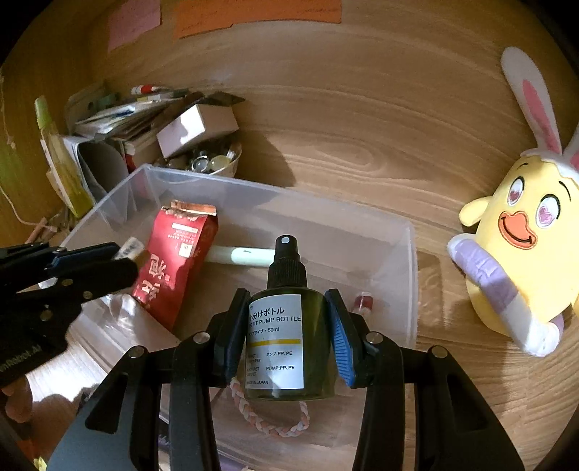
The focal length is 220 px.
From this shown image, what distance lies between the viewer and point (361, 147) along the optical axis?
0.225 metres

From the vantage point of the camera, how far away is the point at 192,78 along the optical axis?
0.220 m

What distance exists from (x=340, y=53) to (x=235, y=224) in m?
0.202

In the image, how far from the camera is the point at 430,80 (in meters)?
0.139

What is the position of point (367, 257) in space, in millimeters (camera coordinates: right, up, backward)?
(68, -14, -178)

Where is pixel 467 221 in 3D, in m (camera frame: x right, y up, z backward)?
(0.213, 0.023, -0.197)

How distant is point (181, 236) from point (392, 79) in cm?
24.7

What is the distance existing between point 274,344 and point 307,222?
109mm

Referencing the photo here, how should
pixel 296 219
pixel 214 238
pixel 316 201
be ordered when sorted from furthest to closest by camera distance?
pixel 214 238 → pixel 296 219 → pixel 316 201

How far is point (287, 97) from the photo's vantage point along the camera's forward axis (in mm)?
212

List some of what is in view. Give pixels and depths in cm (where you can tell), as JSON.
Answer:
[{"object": "bottle", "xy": [280, 341], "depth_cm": 8.4}, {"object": "braided band", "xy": [275, 424]}, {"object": "pale green tube", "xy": [242, 255], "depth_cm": 19.4}, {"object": "yellow plush", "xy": [521, 246]}, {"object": "red packet", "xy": [174, 261], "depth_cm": 16.9}, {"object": "white box", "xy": [197, 130], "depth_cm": 19.8}]

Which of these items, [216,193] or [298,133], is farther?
[298,133]

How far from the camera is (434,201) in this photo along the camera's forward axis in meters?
0.229

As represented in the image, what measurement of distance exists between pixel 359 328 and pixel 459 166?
228 mm

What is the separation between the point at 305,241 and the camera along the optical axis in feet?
0.630

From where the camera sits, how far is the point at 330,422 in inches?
4.56

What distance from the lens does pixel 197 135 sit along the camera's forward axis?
200 mm
